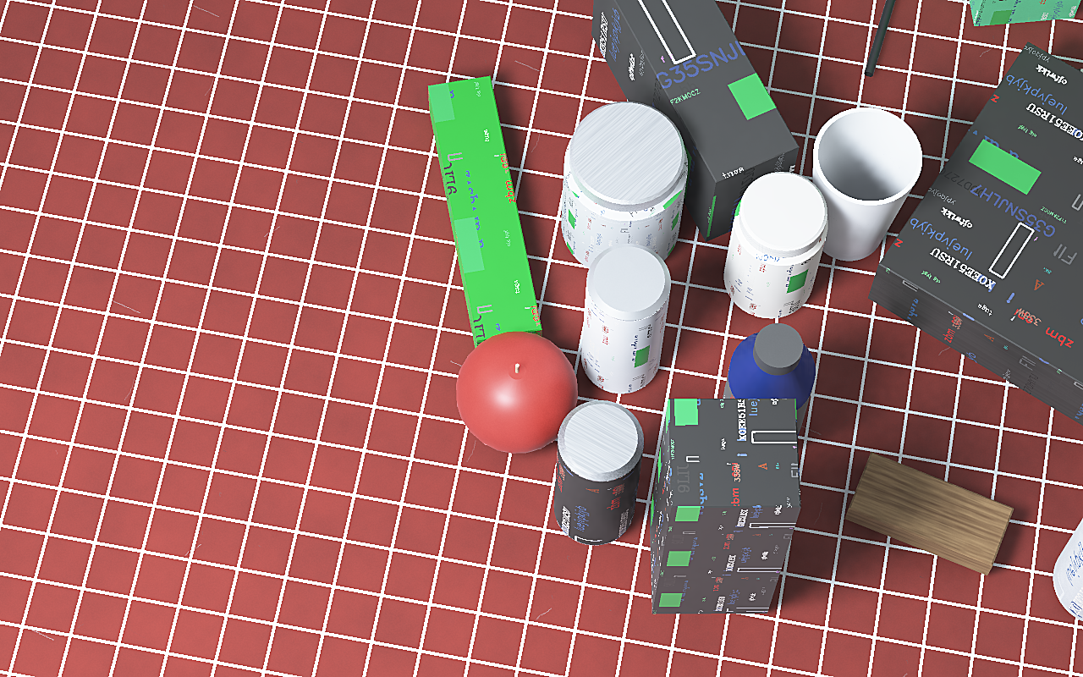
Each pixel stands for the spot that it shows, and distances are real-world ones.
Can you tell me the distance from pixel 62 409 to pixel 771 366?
48.0 centimetres

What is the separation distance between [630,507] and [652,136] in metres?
0.24

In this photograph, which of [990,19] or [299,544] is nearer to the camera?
[299,544]

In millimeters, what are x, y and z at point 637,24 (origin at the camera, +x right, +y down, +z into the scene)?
(64, -211, 1797)

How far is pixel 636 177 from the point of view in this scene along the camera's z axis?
1.73m

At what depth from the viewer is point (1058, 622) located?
1.74m

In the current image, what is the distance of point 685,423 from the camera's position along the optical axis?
1561mm

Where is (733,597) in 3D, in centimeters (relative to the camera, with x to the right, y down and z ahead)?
(12.2, 16.4, 170.4)

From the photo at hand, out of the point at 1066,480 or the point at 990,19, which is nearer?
the point at 1066,480

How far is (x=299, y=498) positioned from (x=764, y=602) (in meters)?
0.31

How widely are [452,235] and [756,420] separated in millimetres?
355

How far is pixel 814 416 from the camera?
1792 millimetres

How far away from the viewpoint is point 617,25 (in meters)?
1.82

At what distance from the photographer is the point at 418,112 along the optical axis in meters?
1.88

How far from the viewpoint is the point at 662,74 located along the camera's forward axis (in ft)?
5.85

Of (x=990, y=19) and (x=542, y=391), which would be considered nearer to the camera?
(x=542, y=391)

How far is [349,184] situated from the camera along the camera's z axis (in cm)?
185.4
